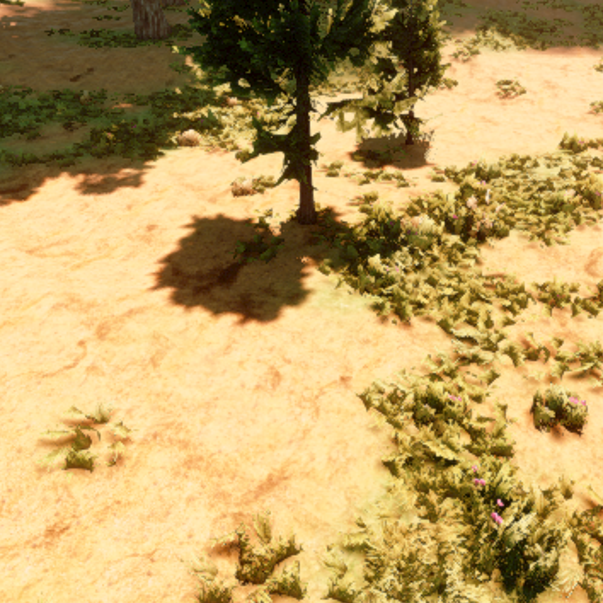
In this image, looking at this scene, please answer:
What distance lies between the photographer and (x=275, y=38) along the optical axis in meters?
6.66

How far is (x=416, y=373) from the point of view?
628 centimetres

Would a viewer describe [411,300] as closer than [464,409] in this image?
No

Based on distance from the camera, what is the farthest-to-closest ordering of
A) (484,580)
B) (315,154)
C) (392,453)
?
(315,154), (392,453), (484,580)

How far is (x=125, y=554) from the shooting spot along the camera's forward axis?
184 inches

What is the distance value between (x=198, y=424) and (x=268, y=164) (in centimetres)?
729

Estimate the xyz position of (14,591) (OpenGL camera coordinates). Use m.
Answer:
(-2.00, -2.07, -4.42)

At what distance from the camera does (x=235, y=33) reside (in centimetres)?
754

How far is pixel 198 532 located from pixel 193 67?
591 inches

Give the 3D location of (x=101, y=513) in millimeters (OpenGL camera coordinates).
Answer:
(-1603, -1741, -4952)

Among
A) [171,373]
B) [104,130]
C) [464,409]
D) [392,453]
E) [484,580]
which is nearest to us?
[484,580]

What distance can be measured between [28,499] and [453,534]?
359 centimetres

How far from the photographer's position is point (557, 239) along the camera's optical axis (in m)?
8.40

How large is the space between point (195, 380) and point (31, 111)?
11.0 m

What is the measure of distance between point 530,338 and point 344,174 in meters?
5.75

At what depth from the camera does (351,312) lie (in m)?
7.28

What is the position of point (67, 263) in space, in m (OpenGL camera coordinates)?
(-3.33, 0.59, -8.61)

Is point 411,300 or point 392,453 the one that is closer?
point 392,453

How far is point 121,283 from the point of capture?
7.90 m

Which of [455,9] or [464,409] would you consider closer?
[464,409]

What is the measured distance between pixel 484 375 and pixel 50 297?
544cm

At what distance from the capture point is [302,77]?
26.1ft

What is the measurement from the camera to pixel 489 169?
33.2 feet
